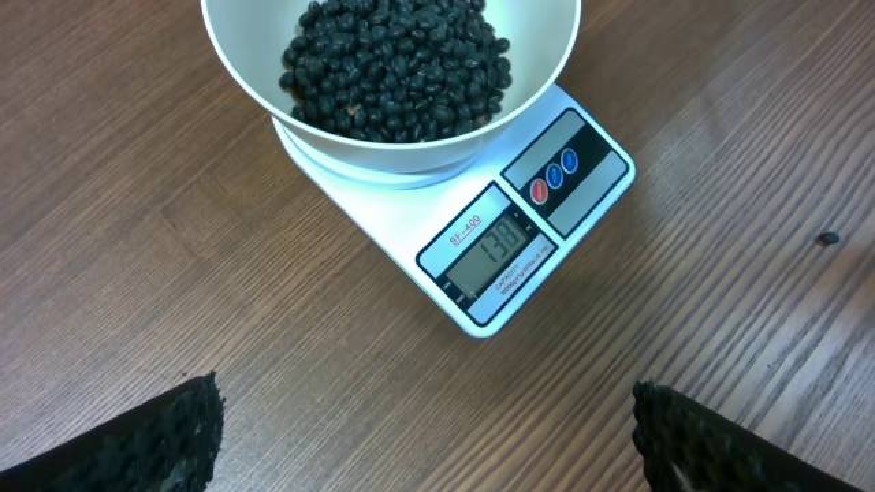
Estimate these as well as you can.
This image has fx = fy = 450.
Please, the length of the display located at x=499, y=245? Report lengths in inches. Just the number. 2.0
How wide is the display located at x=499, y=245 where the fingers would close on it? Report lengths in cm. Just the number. 2.1
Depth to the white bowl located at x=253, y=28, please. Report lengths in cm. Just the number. 22.1
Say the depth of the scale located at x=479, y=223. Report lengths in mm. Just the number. 258
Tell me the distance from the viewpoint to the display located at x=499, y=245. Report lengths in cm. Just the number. 25.8
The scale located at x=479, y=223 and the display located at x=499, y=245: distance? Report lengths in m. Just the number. 0.017
